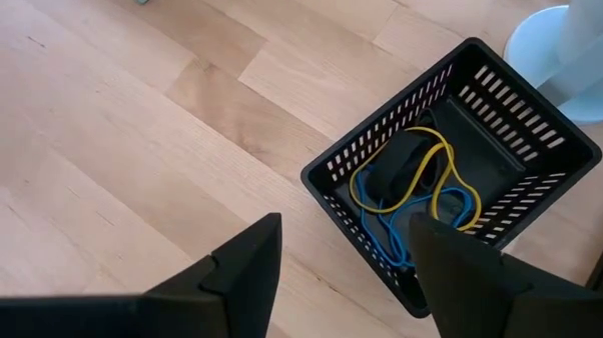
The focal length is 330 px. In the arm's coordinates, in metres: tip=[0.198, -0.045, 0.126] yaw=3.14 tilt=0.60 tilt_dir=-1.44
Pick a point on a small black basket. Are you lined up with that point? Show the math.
Small black basket: pixel (526, 154)
Spot straight below the gripper: (350, 237)
Offset right in the image ~ 0.132 m
Offset up in the image ~ 0.061 m
Image right, in the arm's axes = (cos(yaw), sin(yaw)) = (cos(3.14), sin(3.14)) = (-1.000, 0.002)
Image up, in the arm's axes = (-sin(yaw), cos(yaw)) = (-0.002, -1.000)
Move = offset right * image right + offset up * image up = 0.132 * (-1.000, 0.002) + 0.061 * (-0.002, -1.000) = (-0.132, -0.061) m
Goal = tip + move = (0.198, -0.045) + (-0.132, -0.061) = (0.066, -0.106) m
Distance to move = sqrt((-0.132)**2 + (-0.061)**2) = 0.145 m
Lined up (within 0.02 m)? 0.145 >= 0.02, so no
